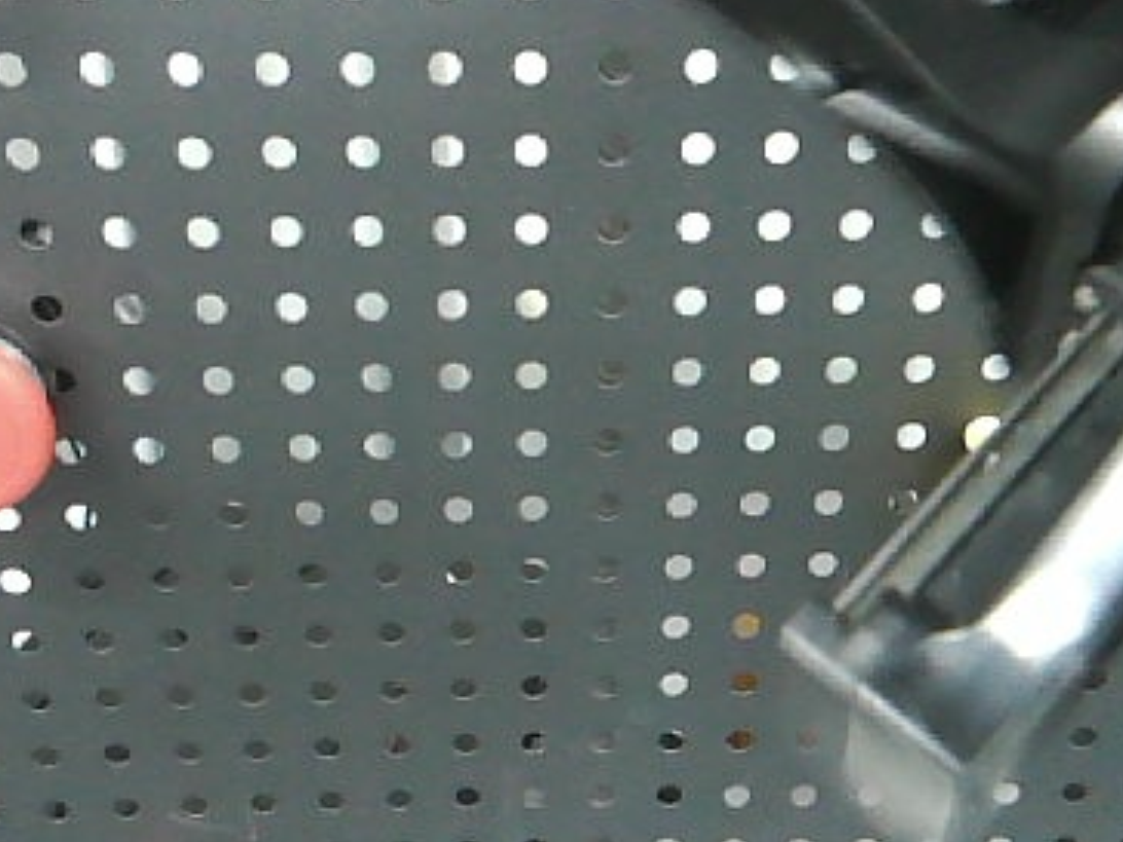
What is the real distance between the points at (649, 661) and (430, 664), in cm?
4.9
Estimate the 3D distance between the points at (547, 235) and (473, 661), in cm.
10.2
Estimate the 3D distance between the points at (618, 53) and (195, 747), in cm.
18.3
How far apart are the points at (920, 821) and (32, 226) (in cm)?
24.1
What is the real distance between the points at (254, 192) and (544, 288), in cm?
5.9
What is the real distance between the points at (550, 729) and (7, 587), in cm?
12.4
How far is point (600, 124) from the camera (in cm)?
28.5
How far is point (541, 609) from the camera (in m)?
0.335
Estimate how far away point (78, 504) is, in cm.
31.7
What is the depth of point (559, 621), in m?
0.336
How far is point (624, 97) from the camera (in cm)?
28.3
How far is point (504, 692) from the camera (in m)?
0.344
